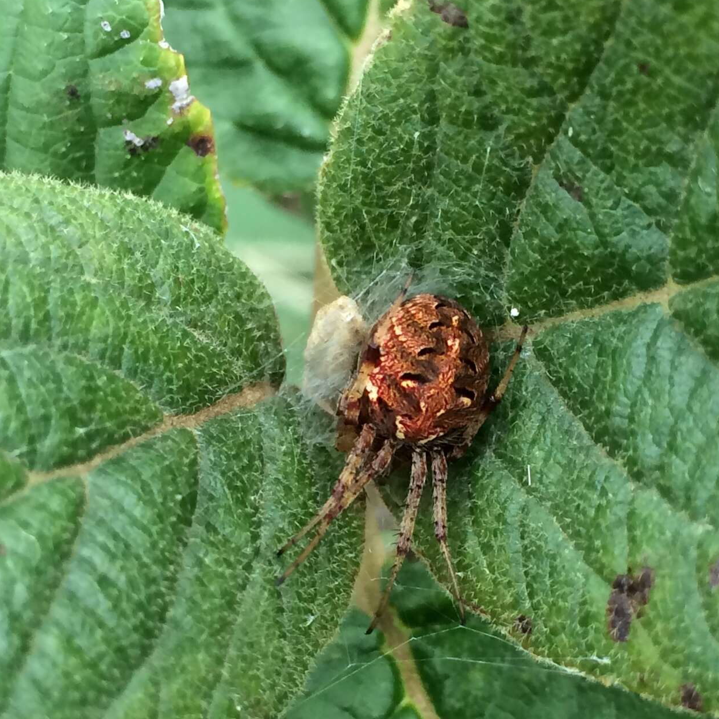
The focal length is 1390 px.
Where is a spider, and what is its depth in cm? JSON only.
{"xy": [410, 415], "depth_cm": 7.4}
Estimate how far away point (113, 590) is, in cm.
5.6
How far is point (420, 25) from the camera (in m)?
0.059
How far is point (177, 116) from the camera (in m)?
0.070
